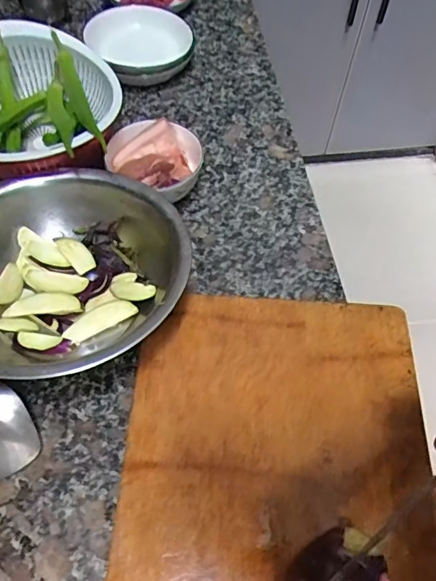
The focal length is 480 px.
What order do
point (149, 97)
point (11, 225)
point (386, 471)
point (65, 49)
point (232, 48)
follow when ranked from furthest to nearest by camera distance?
point (232, 48)
point (149, 97)
point (65, 49)
point (11, 225)
point (386, 471)

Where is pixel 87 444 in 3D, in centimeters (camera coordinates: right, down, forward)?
(-13.2, 15.6, 47.8)

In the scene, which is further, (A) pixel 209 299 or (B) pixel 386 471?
(A) pixel 209 299

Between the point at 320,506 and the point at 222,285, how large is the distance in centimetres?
26.8

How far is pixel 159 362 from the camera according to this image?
50.5 centimetres

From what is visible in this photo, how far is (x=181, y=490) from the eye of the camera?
0.438 metres

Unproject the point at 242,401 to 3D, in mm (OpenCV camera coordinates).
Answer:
(25, 113, 487)

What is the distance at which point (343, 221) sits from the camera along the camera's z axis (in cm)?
179.9

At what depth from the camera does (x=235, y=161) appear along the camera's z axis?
69.1 cm

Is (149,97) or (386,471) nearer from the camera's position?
(386,471)

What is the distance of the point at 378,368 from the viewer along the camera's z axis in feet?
1.665

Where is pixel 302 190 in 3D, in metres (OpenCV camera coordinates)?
(0.117, -0.138, 0.669)

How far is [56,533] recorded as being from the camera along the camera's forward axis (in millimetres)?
435

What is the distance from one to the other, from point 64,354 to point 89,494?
144 millimetres

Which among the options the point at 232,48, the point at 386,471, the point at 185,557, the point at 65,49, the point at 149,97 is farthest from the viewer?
the point at 232,48

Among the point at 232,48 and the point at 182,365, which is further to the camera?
the point at 232,48

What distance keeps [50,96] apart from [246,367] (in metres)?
0.465

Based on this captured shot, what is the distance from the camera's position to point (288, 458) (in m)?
0.460

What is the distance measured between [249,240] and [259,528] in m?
0.342

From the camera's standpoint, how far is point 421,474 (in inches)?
17.78

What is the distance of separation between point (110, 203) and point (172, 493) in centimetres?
33.2

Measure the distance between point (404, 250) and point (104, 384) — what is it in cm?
151.5

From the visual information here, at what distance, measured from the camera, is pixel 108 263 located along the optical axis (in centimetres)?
56.3
